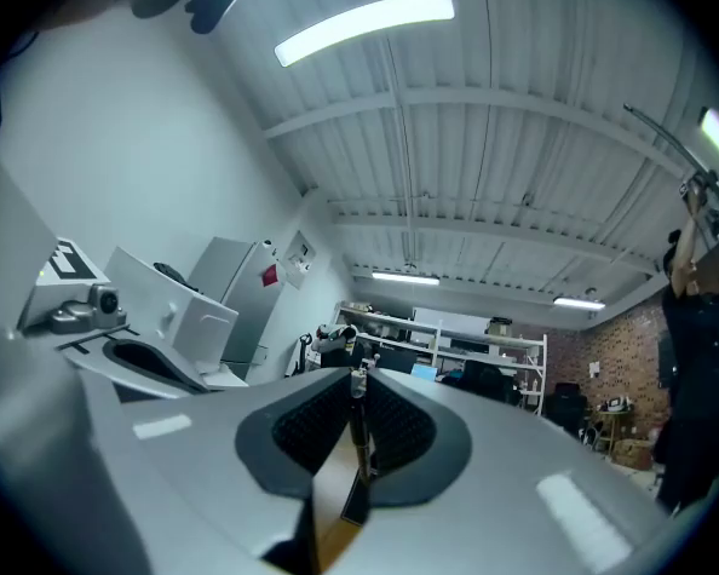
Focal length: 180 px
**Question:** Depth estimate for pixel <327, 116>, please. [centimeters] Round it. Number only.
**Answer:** 125

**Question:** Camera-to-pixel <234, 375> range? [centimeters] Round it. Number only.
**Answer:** 67

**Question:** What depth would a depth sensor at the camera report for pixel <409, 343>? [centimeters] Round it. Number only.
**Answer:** 344

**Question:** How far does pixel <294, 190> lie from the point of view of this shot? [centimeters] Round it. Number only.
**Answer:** 214

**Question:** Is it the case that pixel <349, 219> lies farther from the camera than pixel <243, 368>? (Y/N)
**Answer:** Y

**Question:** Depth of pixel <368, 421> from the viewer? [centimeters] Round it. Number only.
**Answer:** 10

